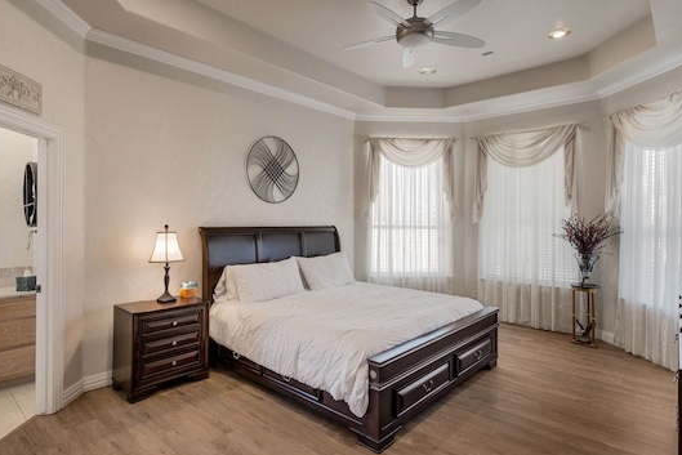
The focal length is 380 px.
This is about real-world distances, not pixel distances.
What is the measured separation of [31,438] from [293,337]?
1.72m

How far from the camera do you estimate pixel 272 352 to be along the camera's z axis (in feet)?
9.42

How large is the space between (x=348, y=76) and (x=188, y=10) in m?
2.02

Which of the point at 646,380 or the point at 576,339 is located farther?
the point at 576,339

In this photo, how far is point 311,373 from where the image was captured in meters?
2.60

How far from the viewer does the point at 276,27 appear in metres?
3.47

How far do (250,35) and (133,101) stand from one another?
3.91 ft

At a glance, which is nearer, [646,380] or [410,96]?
[646,380]

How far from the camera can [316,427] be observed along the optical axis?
2599 millimetres

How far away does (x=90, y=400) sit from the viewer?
2891 millimetres

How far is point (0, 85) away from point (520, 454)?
3660 mm

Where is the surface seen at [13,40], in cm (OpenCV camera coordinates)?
(-186, -106, 213)

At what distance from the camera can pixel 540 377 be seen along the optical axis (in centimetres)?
343

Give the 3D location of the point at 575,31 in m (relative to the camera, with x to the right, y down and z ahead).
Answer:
(2.17, -1.82, 3.57)

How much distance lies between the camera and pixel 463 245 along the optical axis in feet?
18.1

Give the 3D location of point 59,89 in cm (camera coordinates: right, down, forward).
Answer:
(-200, -98, 268)

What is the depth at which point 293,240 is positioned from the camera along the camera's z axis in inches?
176

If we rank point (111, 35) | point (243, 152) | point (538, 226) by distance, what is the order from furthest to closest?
point (538, 226)
point (243, 152)
point (111, 35)

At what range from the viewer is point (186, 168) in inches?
143

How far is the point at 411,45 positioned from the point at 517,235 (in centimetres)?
316

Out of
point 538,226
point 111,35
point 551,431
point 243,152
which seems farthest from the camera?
point 538,226

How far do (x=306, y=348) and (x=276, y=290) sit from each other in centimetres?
115

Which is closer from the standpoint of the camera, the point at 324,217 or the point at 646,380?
the point at 646,380
